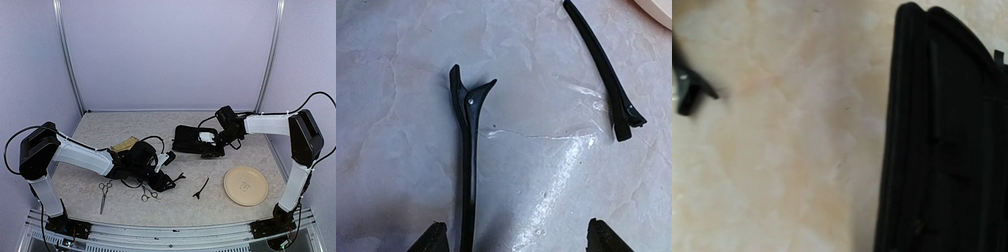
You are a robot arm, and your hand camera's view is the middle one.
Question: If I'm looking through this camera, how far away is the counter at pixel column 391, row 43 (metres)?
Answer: Approximately 0.138 metres.

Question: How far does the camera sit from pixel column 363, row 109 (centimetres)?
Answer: Close to 12.6 centimetres.

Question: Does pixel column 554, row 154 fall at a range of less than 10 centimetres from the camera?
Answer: Nope

